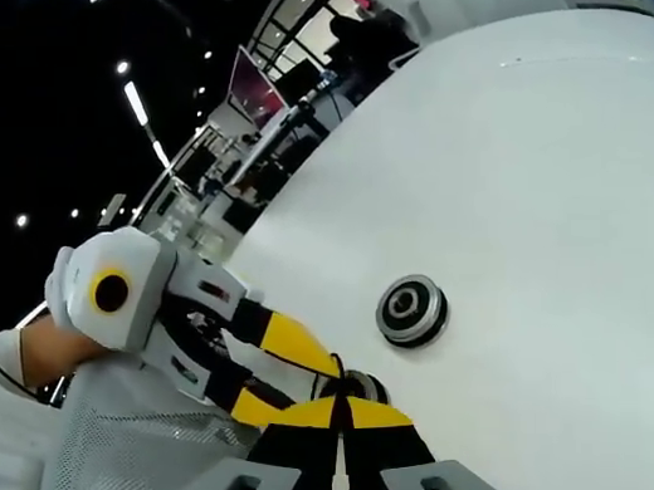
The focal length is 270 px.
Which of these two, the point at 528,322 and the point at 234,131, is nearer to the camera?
the point at 528,322

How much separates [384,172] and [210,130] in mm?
5189

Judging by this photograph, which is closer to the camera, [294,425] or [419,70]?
[294,425]

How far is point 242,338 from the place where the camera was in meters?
0.130

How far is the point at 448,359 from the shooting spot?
0.401ft

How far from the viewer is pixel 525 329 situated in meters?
0.101

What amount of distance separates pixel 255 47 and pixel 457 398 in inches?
181.43

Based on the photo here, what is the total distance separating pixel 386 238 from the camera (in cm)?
22.5

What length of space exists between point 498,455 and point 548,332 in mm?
64

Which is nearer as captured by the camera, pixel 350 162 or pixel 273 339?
pixel 273 339

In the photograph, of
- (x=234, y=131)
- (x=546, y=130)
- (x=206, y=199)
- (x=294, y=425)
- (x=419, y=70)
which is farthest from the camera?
(x=234, y=131)

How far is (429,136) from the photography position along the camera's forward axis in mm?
286

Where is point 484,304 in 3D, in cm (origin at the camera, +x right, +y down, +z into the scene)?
(8.8, 3.2, 12.6)

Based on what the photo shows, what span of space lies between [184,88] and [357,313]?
4.433 m

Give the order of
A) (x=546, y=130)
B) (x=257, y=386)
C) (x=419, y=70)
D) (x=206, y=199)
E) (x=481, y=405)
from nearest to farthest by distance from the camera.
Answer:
(x=481, y=405)
(x=257, y=386)
(x=546, y=130)
(x=419, y=70)
(x=206, y=199)

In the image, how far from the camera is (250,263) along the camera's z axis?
0.435 meters

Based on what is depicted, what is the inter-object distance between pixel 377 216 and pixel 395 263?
70mm

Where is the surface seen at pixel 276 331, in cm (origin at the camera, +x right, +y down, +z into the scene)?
(-2.6, 4.3, 12.8)

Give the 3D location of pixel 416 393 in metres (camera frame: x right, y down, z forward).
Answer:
(0.048, 0.080, 0.122)

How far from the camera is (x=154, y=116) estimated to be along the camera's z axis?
3.001 metres

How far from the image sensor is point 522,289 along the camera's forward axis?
0.373 ft

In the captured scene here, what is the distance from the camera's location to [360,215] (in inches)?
11.03

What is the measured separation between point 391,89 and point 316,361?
2.137 feet
